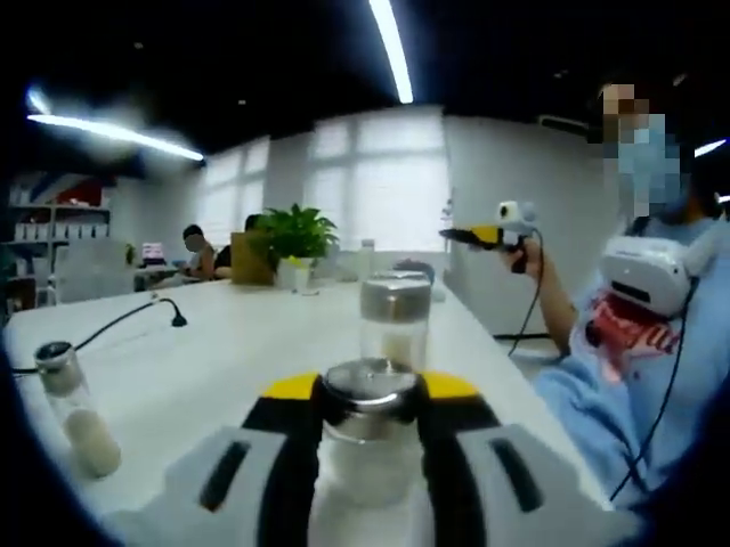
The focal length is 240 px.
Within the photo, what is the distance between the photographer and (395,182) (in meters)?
2.53

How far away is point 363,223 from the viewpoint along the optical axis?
2651 millimetres

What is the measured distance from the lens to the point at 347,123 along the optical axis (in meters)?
2.60

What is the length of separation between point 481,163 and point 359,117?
1.59 metres

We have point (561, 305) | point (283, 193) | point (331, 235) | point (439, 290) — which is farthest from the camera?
point (283, 193)

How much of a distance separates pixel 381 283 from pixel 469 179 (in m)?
2.56

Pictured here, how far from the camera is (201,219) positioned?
3345 mm

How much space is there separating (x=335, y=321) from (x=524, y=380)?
0.38m

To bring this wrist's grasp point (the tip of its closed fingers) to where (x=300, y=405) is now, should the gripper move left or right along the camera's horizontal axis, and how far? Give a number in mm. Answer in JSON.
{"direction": "left", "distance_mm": 25}

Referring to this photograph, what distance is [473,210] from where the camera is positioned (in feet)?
7.57

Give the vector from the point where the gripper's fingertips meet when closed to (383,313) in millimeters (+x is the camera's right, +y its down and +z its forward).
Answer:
(11, -20, 40)

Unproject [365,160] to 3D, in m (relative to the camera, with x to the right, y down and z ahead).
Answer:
(-0.067, -1.297, 2.590)

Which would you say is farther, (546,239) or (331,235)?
(546,239)

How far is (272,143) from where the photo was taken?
2910mm

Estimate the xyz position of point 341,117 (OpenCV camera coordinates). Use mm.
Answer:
(-384, -1976, 2612)

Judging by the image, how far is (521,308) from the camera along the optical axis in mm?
2182

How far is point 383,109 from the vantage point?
2467 mm

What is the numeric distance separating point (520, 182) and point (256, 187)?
136.18 inches

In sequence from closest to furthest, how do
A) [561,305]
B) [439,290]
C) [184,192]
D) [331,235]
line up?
[561,305] < [439,290] < [331,235] < [184,192]

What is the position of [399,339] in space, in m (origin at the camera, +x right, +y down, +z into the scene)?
(0.020, 0.049, 0.163)

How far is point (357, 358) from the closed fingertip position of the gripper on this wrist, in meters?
0.21

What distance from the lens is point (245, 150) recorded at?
10.003ft

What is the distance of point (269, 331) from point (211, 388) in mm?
217

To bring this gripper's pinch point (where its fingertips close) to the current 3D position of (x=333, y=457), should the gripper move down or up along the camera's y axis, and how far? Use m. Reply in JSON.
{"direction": "down", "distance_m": 0.085}

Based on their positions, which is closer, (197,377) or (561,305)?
(197,377)

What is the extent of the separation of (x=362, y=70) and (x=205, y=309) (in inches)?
103.77

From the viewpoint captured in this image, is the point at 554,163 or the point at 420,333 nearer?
the point at 420,333
